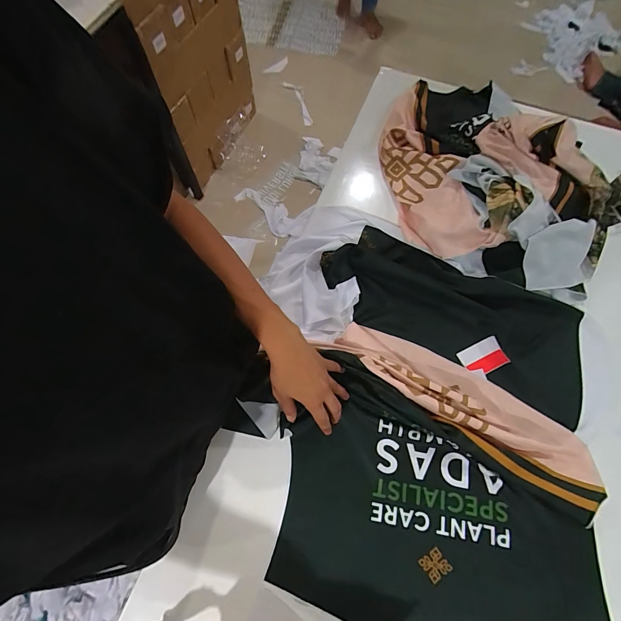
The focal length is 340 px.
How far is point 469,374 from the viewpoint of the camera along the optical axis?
56.6 centimetres

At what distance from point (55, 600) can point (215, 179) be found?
71.85 inches

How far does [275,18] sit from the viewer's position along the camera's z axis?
224.4 centimetres

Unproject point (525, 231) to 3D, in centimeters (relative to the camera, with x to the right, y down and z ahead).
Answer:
(39.3, -14.5, 61.5)

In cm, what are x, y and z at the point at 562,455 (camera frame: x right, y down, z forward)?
(38.5, 22.2, 51.5)

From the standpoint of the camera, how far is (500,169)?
2.024 feet

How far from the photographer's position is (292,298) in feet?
2.001

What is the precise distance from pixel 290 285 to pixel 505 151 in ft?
1.599

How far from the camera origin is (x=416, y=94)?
2.692 ft

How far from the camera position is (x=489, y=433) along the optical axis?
502 mm

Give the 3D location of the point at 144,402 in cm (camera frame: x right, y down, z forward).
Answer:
(-17.0, 9.4, 34.4)

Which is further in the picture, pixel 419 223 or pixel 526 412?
pixel 419 223

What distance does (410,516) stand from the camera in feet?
1.622

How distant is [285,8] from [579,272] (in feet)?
8.434

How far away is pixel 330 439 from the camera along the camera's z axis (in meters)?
0.531

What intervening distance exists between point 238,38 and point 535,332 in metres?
1.682

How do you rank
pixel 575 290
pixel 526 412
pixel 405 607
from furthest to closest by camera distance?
pixel 575 290
pixel 526 412
pixel 405 607

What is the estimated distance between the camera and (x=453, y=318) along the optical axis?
587 millimetres

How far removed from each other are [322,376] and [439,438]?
0.741 ft

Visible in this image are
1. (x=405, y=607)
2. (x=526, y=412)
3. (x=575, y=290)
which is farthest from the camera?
(x=575, y=290)

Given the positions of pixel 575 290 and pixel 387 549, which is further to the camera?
pixel 575 290

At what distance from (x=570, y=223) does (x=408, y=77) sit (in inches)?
20.91

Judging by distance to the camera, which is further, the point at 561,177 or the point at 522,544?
the point at 561,177
